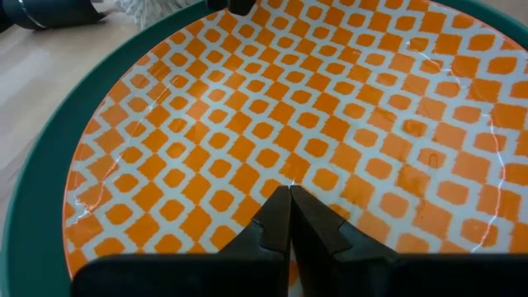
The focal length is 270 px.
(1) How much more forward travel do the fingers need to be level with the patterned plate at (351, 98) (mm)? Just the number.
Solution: 50
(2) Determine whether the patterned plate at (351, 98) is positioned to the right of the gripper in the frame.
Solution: yes
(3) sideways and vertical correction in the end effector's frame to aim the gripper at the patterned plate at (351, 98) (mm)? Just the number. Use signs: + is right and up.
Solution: [36, 33]
